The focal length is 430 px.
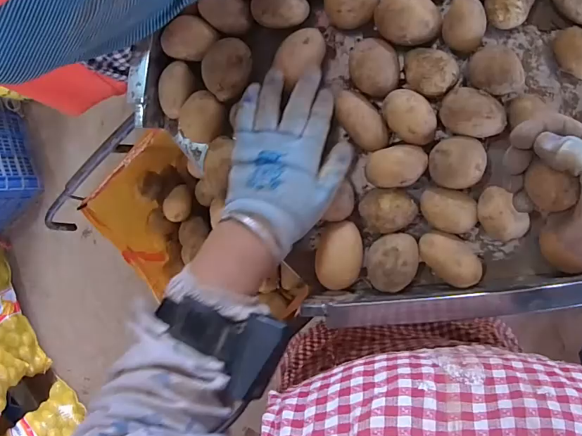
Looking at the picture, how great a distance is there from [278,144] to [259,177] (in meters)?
0.034

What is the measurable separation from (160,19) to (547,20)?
1.222 ft

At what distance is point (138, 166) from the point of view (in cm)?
62.7

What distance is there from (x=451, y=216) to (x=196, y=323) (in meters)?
0.242

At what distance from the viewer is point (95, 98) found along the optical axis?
20.04 inches

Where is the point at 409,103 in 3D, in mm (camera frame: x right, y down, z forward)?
(104, -104, 369)

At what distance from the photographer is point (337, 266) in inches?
16.34

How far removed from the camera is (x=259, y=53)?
44.5cm

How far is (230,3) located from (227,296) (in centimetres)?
29.0

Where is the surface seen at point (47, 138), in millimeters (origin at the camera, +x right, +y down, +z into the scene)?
(-906, -281, 1385)

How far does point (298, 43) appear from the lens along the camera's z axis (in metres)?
0.391

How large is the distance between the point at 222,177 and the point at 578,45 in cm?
37.3

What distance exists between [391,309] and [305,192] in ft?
0.598

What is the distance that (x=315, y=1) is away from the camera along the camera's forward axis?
414mm

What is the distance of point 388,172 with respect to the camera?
384mm

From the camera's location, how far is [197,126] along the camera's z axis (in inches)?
16.86

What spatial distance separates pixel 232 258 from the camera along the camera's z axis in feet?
1.081

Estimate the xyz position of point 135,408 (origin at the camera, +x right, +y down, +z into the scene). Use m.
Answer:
(-0.117, 0.133, 0.275)
